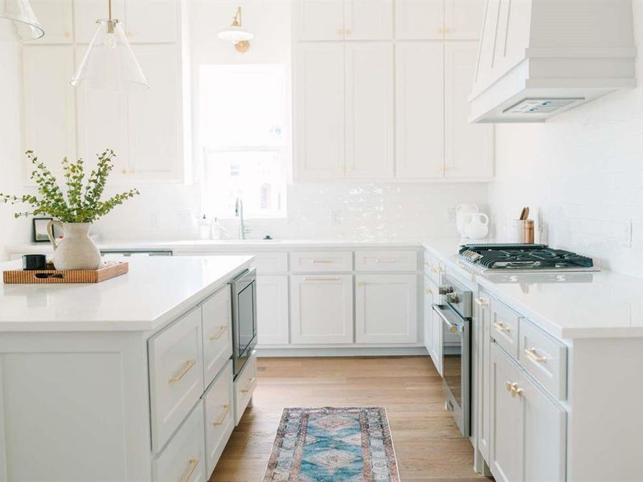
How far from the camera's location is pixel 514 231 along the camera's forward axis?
3.76 metres

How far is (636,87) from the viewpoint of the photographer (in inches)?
97.1

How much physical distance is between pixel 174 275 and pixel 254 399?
4.45ft

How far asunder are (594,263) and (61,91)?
4.09 metres

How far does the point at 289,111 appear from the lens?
5119 millimetres

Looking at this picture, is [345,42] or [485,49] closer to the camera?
[485,49]

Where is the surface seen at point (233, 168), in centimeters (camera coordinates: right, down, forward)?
(-77, -64, 523)

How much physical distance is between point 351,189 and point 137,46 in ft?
6.82

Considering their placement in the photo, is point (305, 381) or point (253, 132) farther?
point (253, 132)

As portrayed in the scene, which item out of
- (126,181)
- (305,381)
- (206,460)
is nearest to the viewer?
(206,460)

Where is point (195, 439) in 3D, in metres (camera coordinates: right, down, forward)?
(-0.47, 0.75, 2.23)

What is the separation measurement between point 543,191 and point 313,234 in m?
2.12

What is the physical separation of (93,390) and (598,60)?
7.53 ft

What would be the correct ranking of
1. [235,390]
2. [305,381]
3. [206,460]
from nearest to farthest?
1. [206,460]
2. [235,390]
3. [305,381]

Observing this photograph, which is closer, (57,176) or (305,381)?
(305,381)

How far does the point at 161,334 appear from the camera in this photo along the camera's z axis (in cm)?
181

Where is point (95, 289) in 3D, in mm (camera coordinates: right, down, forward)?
(-863, 186, 2270)

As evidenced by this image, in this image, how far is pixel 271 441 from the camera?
3044mm

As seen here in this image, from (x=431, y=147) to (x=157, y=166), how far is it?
2177 mm

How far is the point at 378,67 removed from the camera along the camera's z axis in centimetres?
463

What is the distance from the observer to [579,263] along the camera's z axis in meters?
2.68

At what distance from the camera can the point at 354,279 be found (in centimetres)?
454

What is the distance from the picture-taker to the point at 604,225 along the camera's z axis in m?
2.75
